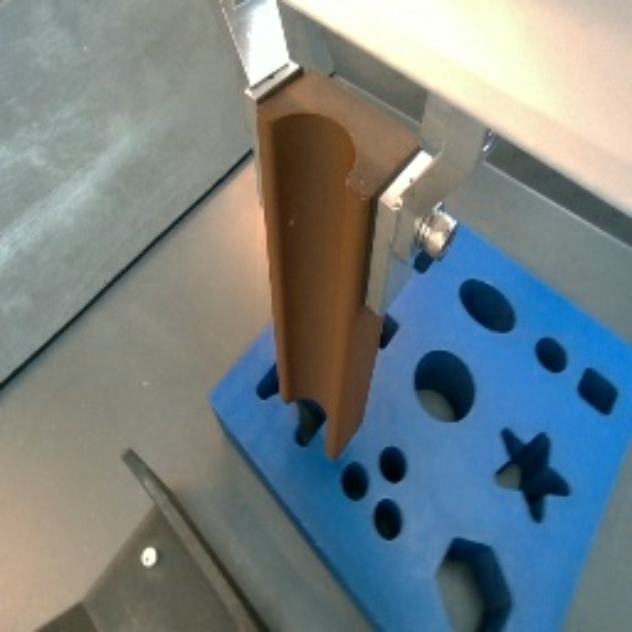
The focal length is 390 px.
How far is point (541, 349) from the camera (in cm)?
28.6
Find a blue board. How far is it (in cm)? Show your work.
Position in the image: (485, 494)
Edge pixels: (316, 552), (606, 333)
Apparent size = √((606 − 316)² + (552 − 333)²) = 363 px
Real size ≈ 23.8 cm
Distance from the camera = focal length × real size ÷ apparent size = 390 × 23.8 ÷ 363 = 25.6 cm
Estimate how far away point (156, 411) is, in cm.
32.5
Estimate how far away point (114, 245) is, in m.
0.383
